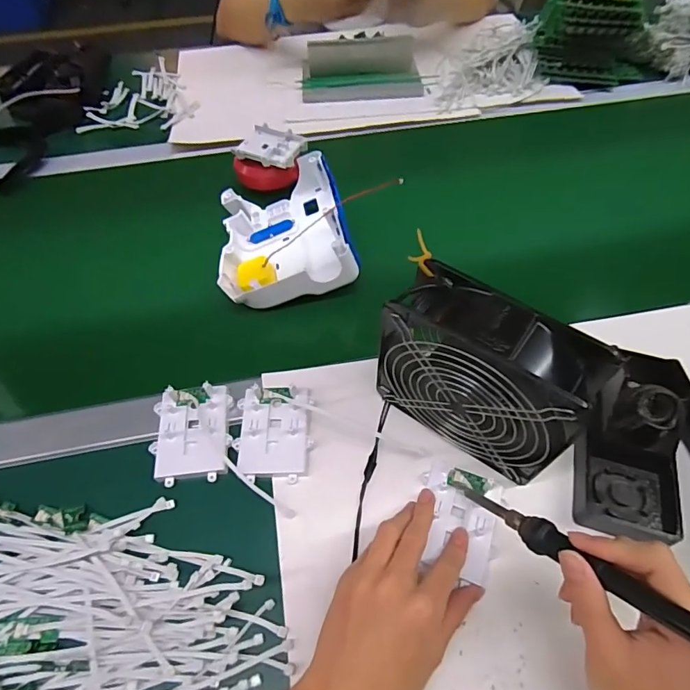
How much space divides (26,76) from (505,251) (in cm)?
100.7

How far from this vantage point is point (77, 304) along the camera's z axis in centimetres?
84.5

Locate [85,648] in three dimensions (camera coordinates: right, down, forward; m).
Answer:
(-0.175, 0.204, 0.311)

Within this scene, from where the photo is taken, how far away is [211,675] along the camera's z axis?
0.31 metres

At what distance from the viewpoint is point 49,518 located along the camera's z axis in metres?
0.37

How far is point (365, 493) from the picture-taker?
38.6 centimetres

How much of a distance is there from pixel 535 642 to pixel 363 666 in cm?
13.6

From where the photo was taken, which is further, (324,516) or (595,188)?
(595,188)

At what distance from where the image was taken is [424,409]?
38.6cm

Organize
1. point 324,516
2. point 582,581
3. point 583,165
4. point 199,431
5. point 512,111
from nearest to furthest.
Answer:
point 582,581 < point 324,516 < point 199,431 < point 512,111 < point 583,165

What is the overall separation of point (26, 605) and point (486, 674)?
12.91 inches

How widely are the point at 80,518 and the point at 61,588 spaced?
0.05 m

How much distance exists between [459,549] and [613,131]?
967 millimetres

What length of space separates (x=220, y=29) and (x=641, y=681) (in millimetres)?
1088

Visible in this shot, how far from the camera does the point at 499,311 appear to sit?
0.31m

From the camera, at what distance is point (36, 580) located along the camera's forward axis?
340 mm

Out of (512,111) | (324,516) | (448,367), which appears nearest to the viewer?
(448,367)

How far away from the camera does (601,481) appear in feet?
1.24

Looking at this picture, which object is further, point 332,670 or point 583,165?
point 583,165

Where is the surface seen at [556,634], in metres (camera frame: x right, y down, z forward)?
(0.150, 0.205, 0.325)

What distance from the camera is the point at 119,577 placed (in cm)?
34.3

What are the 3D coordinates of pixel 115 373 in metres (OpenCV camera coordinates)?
(-0.475, 0.059, 0.951)

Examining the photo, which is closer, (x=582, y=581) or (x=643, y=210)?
(x=582, y=581)
